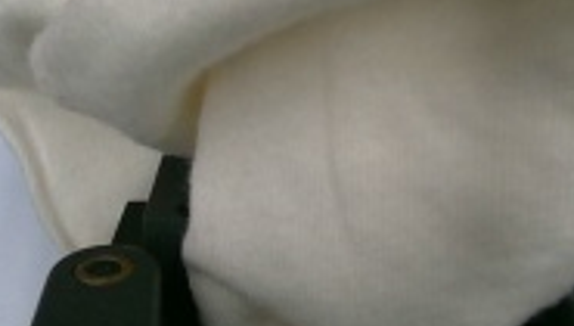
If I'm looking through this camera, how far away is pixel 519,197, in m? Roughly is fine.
0.06 m
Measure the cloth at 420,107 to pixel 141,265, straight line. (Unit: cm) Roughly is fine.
4 cm
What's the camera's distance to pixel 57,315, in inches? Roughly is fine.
3 in
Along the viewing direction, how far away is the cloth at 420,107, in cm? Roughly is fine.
6 cm
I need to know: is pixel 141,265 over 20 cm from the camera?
No
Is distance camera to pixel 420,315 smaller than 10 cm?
Yes
